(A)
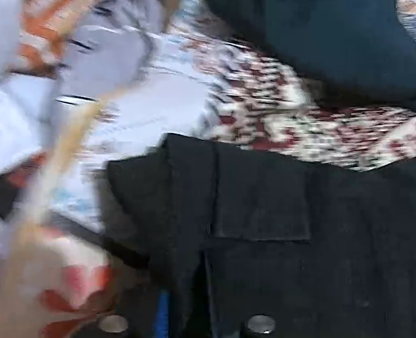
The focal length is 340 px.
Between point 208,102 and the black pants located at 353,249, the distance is 0.103 m.
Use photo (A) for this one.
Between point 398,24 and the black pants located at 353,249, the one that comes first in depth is the black pants located at 353,249.
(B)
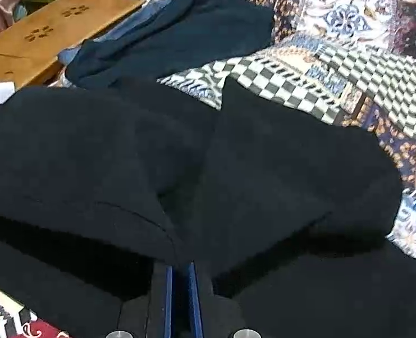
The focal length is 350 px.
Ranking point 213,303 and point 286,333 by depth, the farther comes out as point 286,333.
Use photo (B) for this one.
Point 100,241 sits 0.138 m from the camera.
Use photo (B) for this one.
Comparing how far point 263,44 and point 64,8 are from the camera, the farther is point 64,8.
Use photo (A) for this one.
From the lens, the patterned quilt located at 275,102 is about 0.226 m away.
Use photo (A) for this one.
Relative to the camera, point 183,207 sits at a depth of 0.122 m.
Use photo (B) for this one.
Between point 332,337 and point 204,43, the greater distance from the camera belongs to point 204,43.
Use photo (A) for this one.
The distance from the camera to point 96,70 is 0.230 m.
